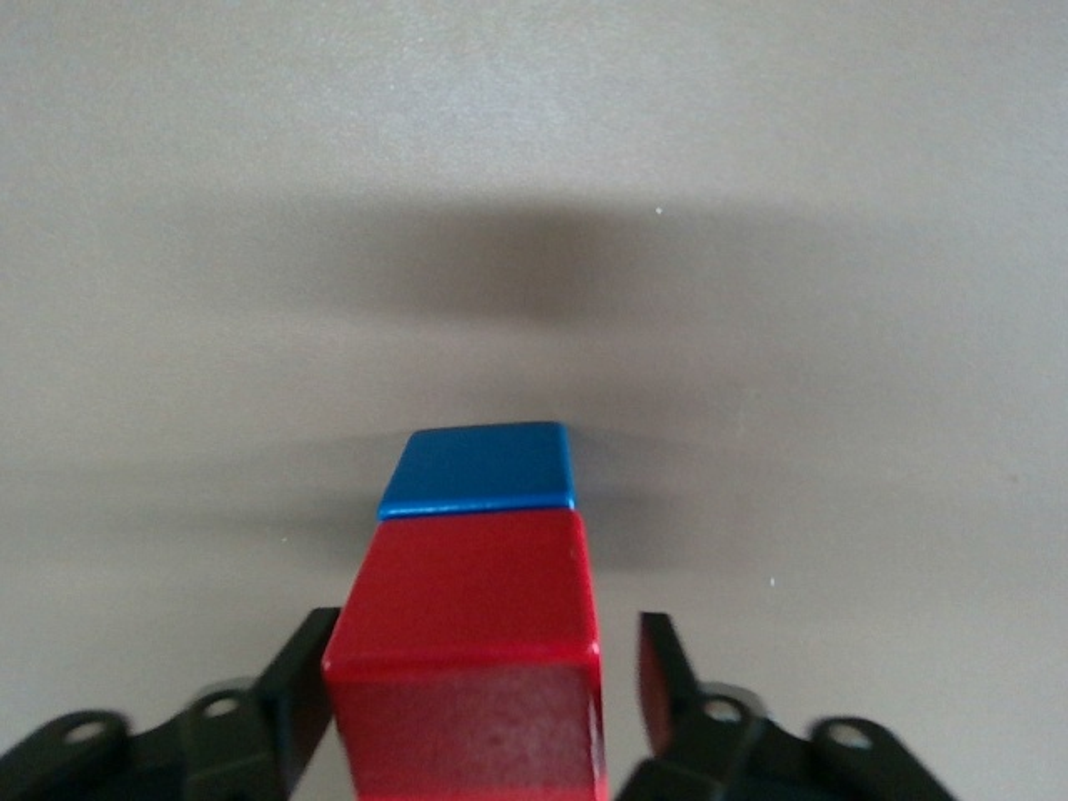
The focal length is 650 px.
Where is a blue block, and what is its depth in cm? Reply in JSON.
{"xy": [481, 469], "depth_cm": 17.6}
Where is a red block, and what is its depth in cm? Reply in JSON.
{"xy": [476, 619], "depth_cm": 12.1}
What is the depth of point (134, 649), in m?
0.23
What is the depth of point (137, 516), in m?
0.21
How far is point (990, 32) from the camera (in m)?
0.17
